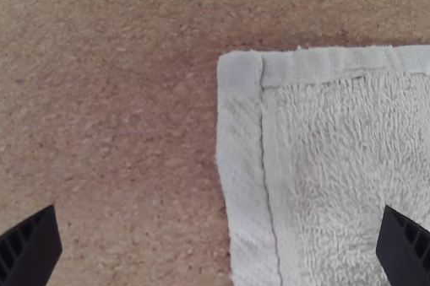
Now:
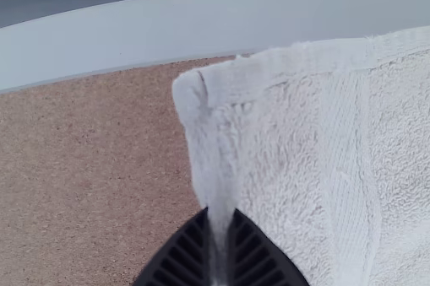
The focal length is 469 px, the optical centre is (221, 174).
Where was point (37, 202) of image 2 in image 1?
[92, 100]
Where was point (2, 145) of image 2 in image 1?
[33, 16]
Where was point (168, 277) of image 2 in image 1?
on the gripper
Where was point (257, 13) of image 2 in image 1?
out of view
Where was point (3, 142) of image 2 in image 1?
[34, 11]
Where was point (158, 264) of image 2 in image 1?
on the gripper
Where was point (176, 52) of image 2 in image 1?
out of view
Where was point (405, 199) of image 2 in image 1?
out of view
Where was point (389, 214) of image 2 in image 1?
out of view
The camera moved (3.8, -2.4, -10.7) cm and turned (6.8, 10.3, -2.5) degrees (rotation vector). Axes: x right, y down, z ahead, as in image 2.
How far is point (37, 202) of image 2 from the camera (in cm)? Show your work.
Match in image 1: (92, 100)
Lens distortion: too large to triangulate
Estimated depth ≈ 23.4 cm
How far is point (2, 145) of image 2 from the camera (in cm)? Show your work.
Match in image 1: (33, 16)
Lens distortion: too large to triangulate
Estimated depth ≈ 23.6 cm
